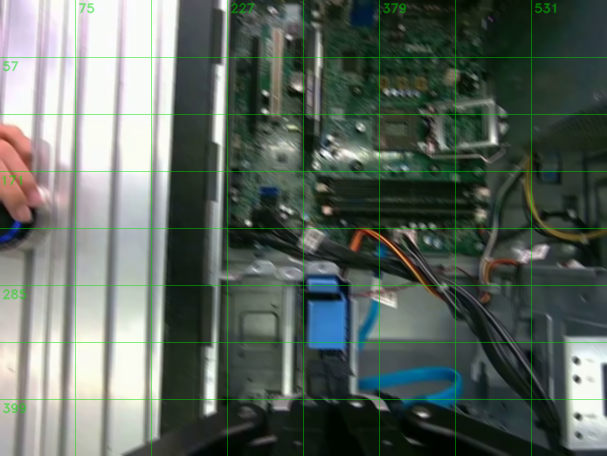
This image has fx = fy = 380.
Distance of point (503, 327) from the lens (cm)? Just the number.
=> 27.6
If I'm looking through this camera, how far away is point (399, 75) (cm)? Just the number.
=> 36.6
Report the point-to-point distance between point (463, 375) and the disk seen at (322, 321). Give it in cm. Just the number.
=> 23.3
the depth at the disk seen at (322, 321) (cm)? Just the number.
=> 21.0
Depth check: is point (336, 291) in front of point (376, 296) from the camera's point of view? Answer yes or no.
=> yes
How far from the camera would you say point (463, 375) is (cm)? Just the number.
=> 36.6
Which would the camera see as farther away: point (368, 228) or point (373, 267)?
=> point (368, 228)
